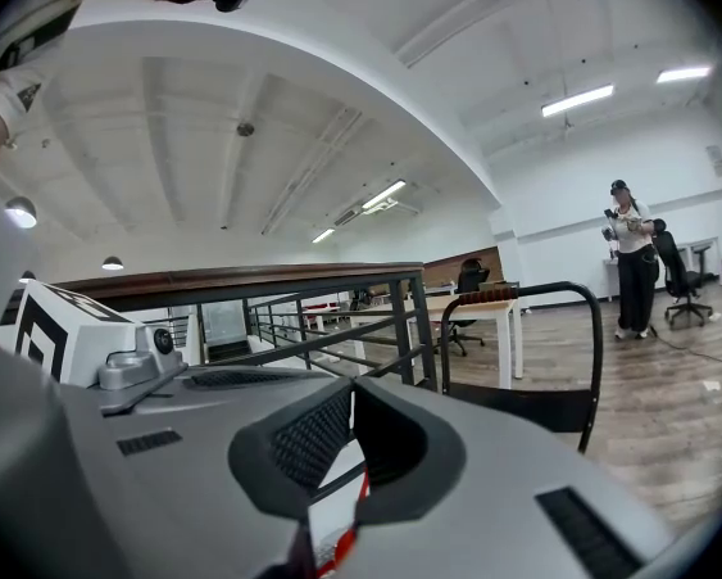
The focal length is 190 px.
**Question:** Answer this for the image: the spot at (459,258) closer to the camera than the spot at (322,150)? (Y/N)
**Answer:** N

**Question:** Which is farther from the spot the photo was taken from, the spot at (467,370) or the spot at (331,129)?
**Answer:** spot at (331,129)

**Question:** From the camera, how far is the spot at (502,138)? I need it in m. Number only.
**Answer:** 2.64

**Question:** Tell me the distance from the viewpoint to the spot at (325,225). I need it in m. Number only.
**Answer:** 6.02

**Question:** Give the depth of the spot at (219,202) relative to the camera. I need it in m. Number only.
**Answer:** 3.90

